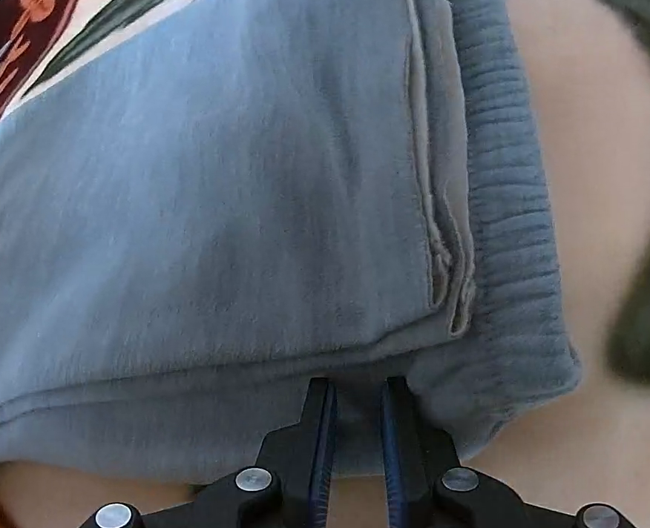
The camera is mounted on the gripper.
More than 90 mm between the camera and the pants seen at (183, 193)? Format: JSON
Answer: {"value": true}
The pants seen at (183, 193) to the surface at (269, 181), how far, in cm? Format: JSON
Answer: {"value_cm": 3}
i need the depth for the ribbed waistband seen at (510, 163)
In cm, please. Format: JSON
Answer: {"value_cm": 9}
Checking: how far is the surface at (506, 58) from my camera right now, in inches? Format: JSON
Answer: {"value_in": 4}
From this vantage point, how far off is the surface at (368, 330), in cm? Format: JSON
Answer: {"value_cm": 10}
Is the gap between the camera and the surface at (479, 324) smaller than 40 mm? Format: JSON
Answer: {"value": false}
